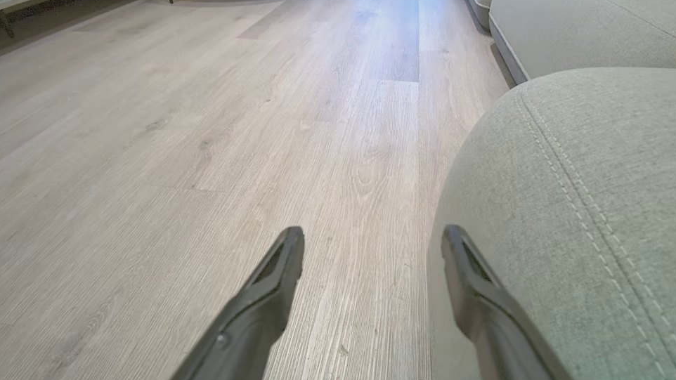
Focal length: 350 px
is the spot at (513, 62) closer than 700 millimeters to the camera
No

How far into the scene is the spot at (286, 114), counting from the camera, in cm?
About 96 centimeters from the camera.

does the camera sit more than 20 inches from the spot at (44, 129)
Yes

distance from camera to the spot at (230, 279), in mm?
The camera is 561 millimeters from the spot at (230, 279).

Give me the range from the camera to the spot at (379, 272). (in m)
Its depth is about 0.56 meters.

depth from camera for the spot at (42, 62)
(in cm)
It's 131 centimeters away.

